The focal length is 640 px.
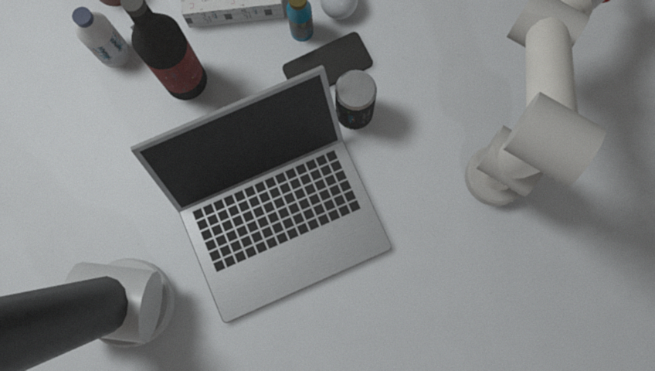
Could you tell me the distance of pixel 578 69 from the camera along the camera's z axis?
112.9 centimetres

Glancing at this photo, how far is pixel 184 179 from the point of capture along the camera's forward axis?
1022 mm

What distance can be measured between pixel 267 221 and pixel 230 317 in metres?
0.169

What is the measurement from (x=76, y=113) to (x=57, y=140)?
0.188 feet

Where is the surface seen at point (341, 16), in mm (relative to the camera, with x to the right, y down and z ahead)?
(25, -295, 1119)

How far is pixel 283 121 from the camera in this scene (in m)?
1.002

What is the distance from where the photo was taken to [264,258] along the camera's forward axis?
3.500ft

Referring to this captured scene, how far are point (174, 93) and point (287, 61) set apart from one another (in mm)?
207

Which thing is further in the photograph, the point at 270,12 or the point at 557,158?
the point at 270,12

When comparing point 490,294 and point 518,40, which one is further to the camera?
point 490,294

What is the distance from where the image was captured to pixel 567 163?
70.6cm

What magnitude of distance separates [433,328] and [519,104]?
0.414m

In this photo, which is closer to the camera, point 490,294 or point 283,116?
point 283,116

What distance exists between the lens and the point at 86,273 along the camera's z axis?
948mm

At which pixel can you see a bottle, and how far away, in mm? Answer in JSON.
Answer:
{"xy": [100, 37], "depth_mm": 1041}

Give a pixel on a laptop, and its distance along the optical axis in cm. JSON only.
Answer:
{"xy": [267, 194], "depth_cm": 108.6}

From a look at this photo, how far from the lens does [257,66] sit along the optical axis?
3.749 feet

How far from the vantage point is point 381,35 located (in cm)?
114.9

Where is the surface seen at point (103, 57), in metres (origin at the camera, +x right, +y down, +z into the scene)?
(-0.386, -0.220, 1.101)
